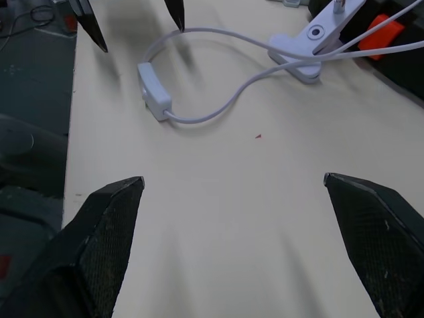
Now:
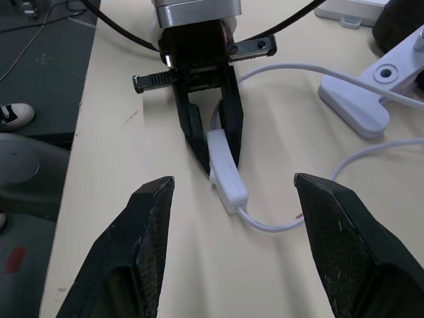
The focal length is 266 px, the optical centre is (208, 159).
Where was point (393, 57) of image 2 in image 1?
[320, 19]
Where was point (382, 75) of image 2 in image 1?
[313, 33]
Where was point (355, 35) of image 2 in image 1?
[296, 12]
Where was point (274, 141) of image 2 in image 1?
[236, 89]
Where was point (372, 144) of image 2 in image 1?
[312, 87]
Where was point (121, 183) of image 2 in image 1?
[116, 125]
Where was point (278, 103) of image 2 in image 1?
[237, 62]
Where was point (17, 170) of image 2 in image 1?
[14, 144]
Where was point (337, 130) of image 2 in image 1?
[285, 79]
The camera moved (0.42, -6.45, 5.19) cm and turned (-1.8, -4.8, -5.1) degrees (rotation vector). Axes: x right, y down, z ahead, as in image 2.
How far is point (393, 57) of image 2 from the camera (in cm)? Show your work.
Same point in image 1: (320, 19)
Lens distortion: small
Without the rotation = (320, 19) rotated by (1.8, 4.8, 5.1) degrees = (363, 14)
Disparity in y = 14 - 57 = -43 px
Pixels from centre = 14 - 159 = -145 px
Depth = (focal length * move down - pixels from centre * move ahead) / disparity = (266 * (-6.45) - (-145) * 5.19) / (-43) = (-1715.7 - (-752.55)) / (-43) = -963.15 / (-43) = 22.4 cm
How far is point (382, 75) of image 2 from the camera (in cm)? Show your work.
Same point in image 1: (313, 33)
Lens distortion: small
Without the rotation = (313, 33) rotated by (1.8, 4.8, 5.1) degrees = (354, 29)
Disparity in y = 29 - 75 = -46 px
Pixels from centre = 29 - 159 = -130 px
Depth = (focal length * move down - pixels from centre * move ahead) / disparity = (266 * (-6.45) - (-130) * 5.19) / (-46) = (-1715.7 - (-674.7)) / (-46) = -1041 / (-46) = 22.6 cm
